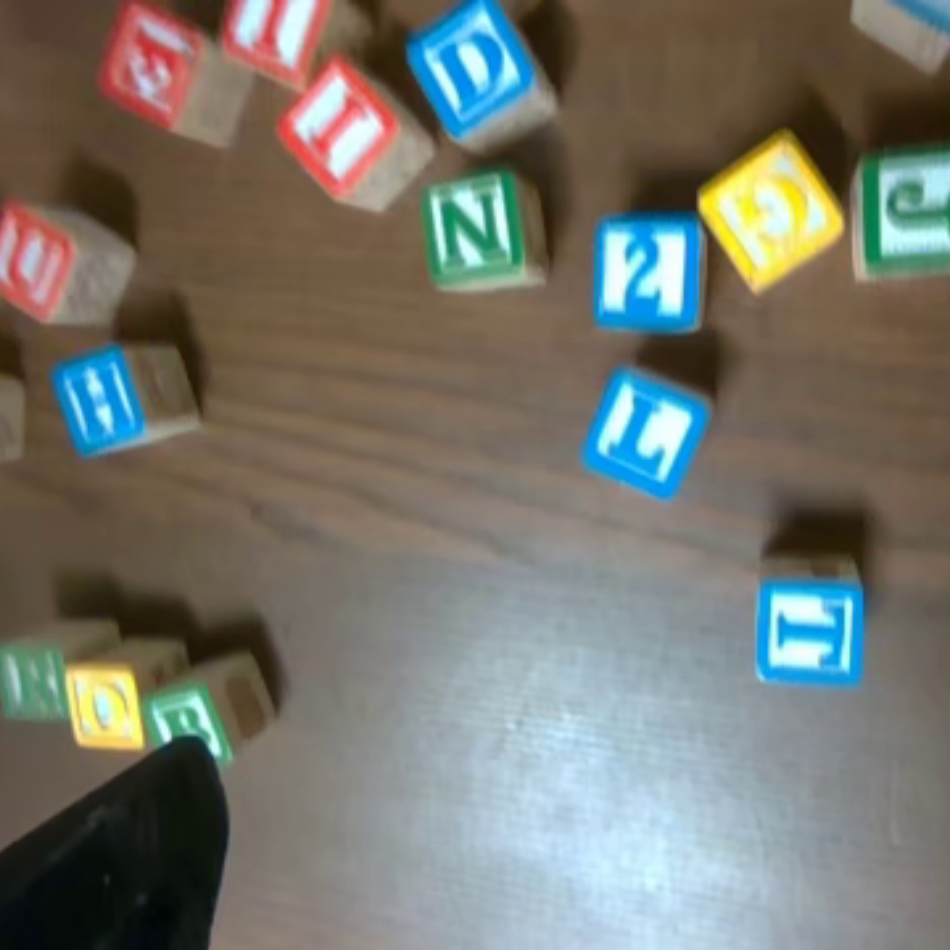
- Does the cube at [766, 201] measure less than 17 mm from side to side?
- No.
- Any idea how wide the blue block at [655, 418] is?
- Roughly 31 mm.
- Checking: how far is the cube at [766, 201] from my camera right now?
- About 234 mm from the camera.
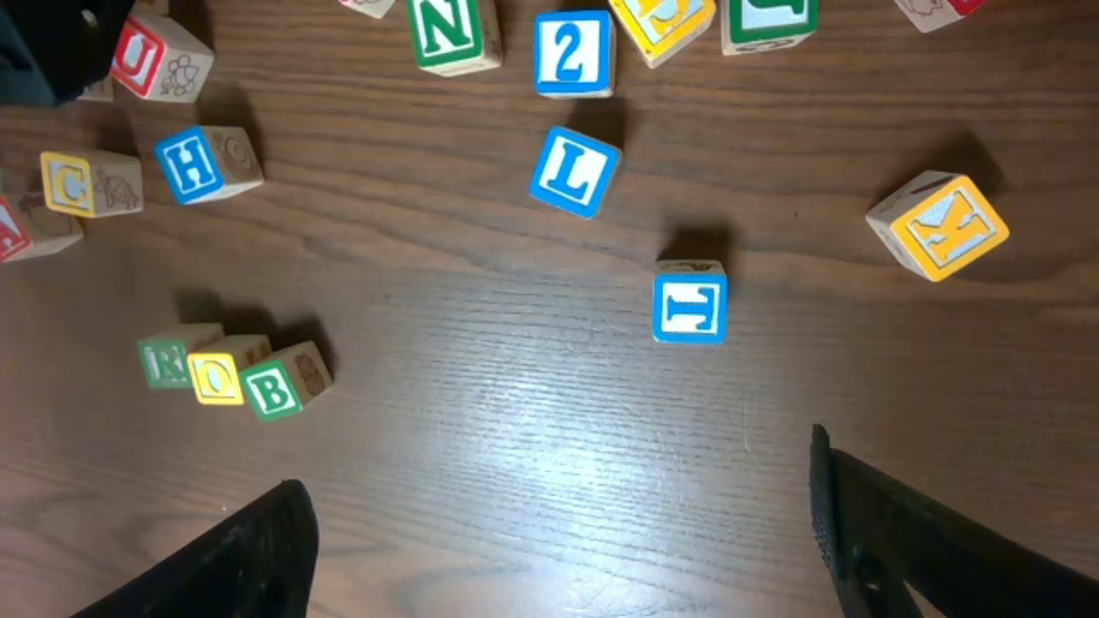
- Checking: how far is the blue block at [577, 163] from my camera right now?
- About 228 mm from the camera.
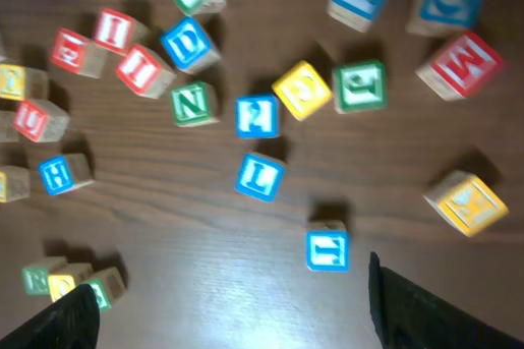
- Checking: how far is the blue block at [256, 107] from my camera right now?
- About 246 mm from the camera.
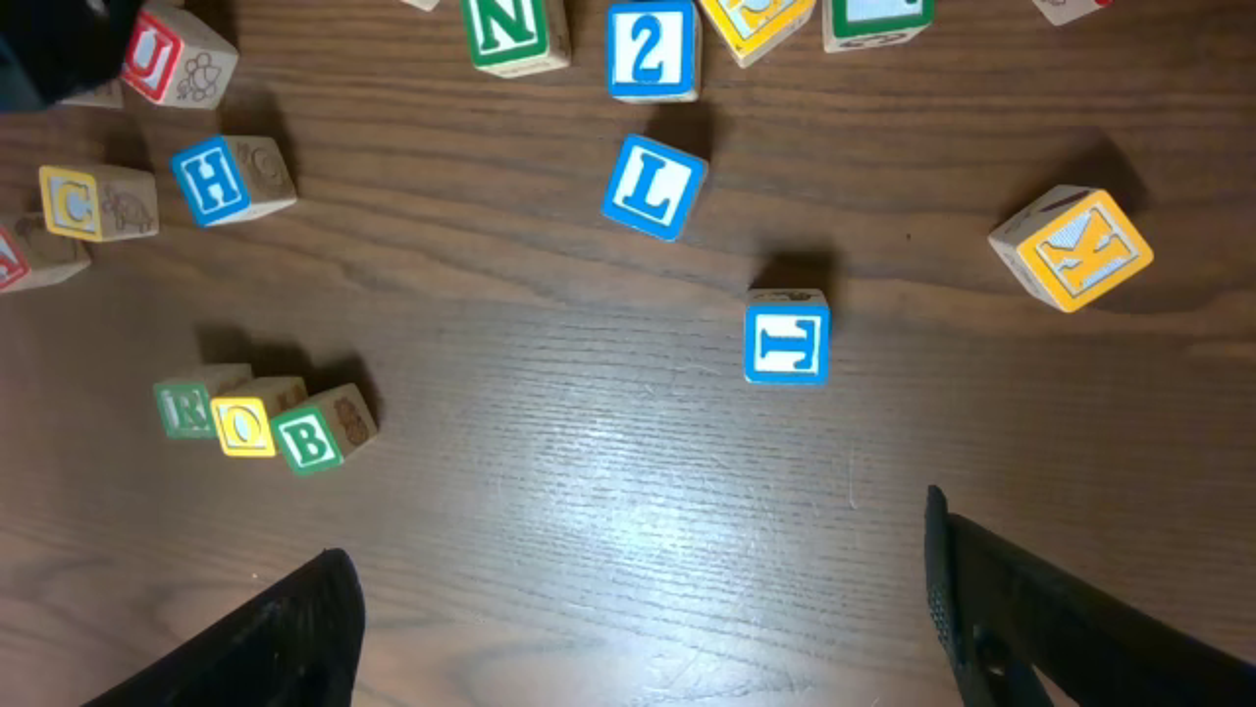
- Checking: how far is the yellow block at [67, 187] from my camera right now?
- About 279 mm from the camera.
